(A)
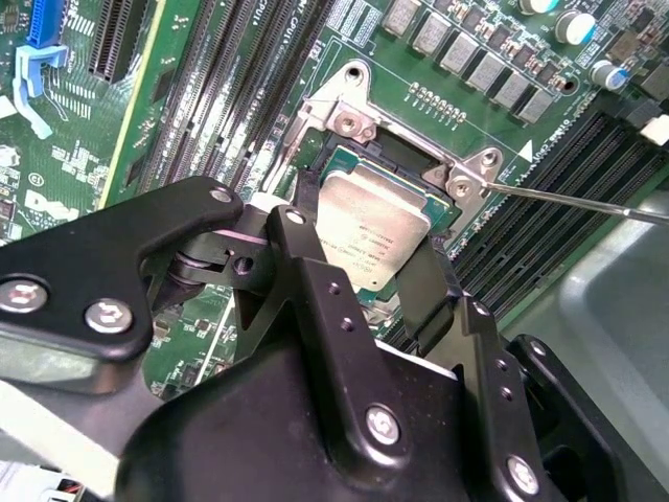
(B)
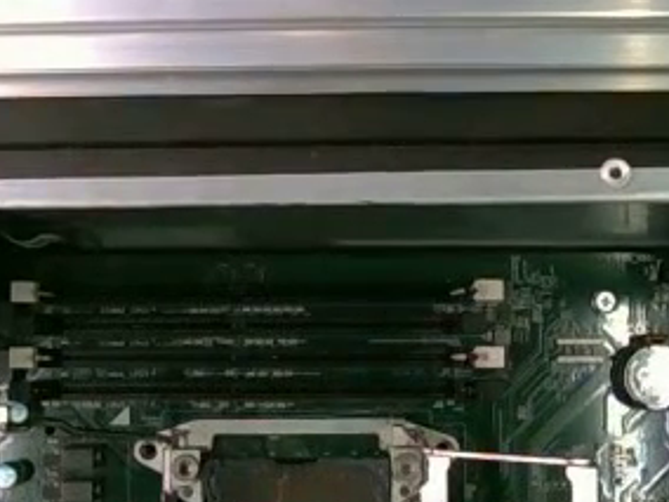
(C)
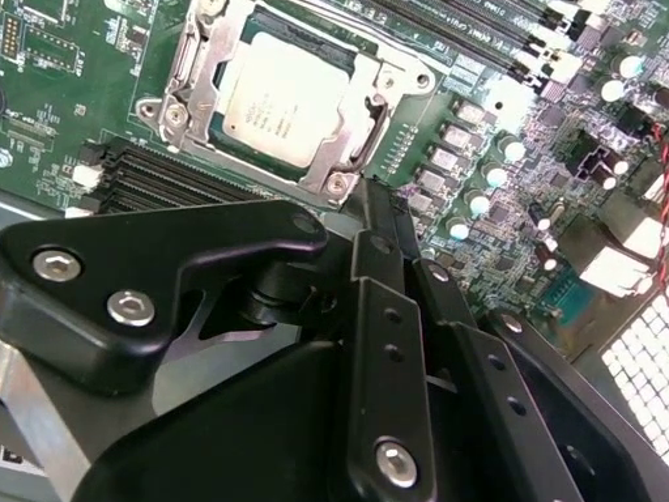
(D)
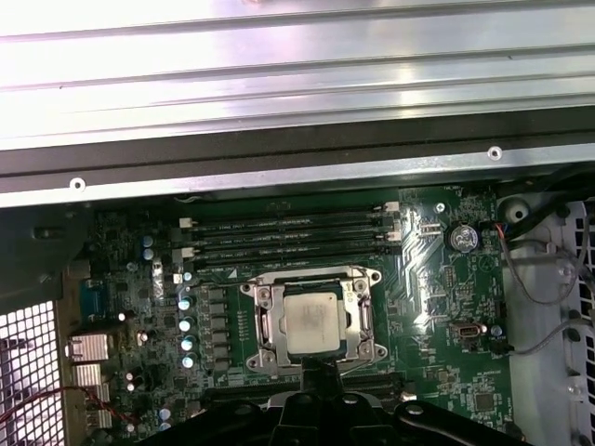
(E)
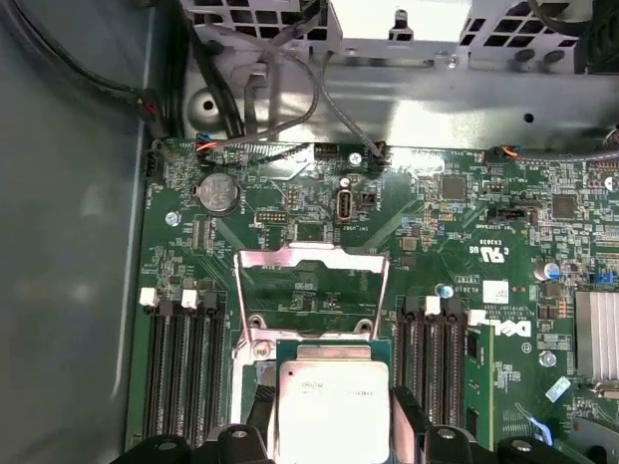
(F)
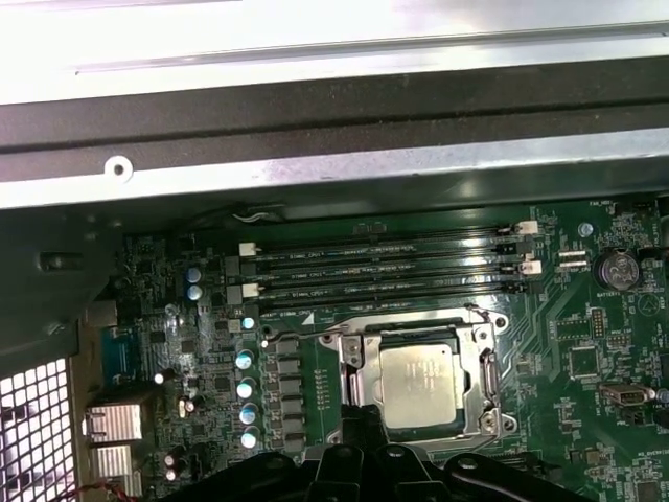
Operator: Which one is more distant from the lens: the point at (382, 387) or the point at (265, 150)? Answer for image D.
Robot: the point at (382, 387)
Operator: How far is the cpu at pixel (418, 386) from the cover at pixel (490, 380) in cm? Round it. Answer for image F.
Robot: 4 cm
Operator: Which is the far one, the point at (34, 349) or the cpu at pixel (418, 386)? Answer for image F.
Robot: the cpu at pixel (418, 386)
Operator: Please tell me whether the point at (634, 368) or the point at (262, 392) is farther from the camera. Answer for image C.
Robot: the point at (634, 368)
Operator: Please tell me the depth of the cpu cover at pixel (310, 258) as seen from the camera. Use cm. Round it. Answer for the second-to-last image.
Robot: 15 cm
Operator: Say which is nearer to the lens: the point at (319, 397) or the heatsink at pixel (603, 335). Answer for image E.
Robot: the point at (319, 397)
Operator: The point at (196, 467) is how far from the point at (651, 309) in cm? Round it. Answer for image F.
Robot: 26 cm
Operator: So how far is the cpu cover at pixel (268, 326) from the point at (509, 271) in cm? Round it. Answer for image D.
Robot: 19 cm
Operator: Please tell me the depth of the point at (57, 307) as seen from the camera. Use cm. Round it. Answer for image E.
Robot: 15 cm
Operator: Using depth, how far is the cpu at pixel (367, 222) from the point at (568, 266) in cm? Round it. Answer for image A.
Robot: 9 cm
